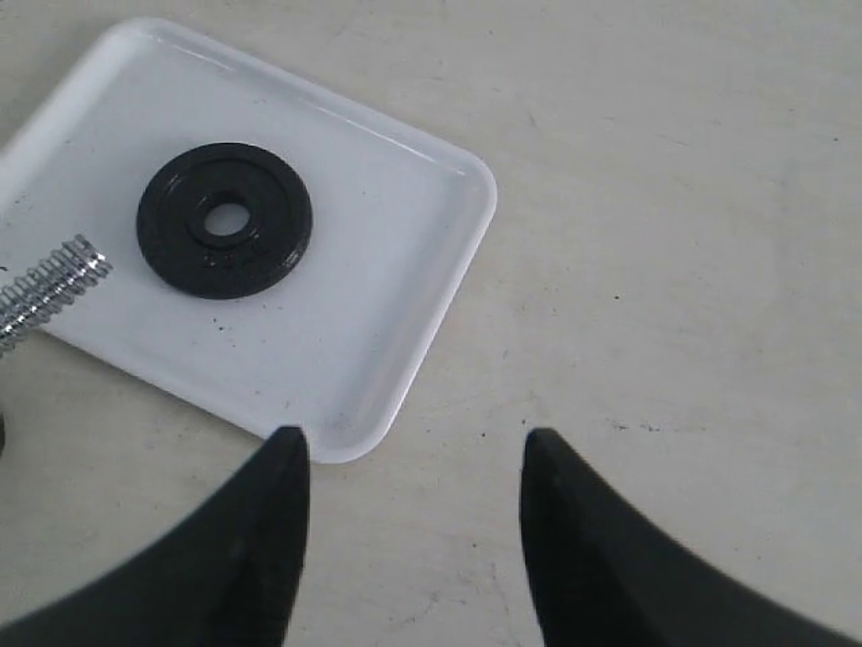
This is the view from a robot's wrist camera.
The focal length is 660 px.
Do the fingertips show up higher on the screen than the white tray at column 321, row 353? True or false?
False.
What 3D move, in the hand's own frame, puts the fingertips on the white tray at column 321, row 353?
Left by 0.053 meters, then down by 0.077 meters, then forward by 0.213 meters.
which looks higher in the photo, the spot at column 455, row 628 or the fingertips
The fingertips.
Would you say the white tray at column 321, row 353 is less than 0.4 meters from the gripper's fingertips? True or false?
True.
